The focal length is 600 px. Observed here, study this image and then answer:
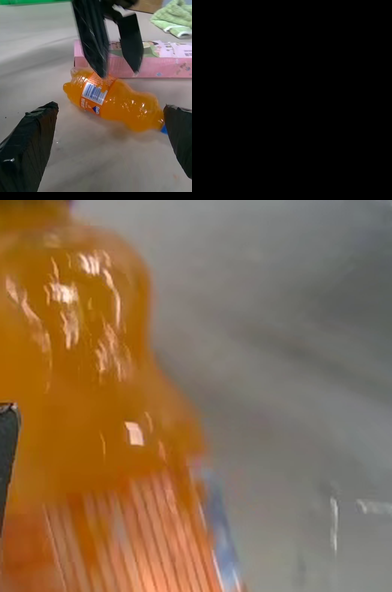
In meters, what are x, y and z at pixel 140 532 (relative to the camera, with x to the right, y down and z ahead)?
(-0.012, 0.029, 0.126)

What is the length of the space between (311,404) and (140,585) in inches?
3.82

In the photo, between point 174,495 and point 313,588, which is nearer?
point 174,495

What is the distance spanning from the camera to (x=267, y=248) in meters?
0.204

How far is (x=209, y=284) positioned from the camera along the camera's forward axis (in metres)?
0.192

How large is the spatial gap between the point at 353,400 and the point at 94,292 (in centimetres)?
11.0

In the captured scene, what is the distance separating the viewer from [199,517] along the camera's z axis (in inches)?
5.29

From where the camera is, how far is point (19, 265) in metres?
0.124

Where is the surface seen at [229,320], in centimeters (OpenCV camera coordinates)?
(1.0, -2.4, 19.2)

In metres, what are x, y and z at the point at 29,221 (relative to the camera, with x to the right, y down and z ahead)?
(-0.039, -0.040, 0.135)

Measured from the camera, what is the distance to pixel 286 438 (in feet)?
0.632

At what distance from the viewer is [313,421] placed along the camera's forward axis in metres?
0.198

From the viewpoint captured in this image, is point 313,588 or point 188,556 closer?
point 188,556

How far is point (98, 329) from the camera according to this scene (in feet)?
0.428

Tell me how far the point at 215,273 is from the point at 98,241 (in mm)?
66

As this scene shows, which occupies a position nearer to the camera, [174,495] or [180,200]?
[174,495]

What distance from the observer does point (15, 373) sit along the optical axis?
124 mm

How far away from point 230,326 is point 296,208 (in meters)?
0.055

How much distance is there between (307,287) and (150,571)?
0.121 m

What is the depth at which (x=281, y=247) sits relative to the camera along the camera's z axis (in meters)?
0.207

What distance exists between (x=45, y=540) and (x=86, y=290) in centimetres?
5.4
